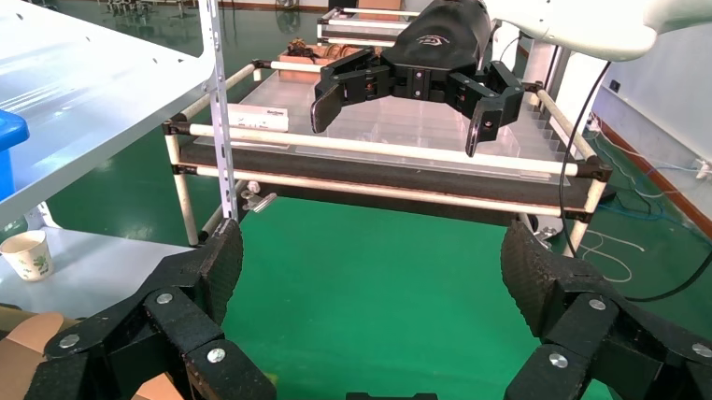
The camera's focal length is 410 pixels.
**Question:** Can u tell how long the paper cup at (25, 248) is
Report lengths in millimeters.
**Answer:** I make the paper cup at (25, 248) about 94 mm.

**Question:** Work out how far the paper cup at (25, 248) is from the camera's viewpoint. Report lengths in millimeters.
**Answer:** Around 768 mm.

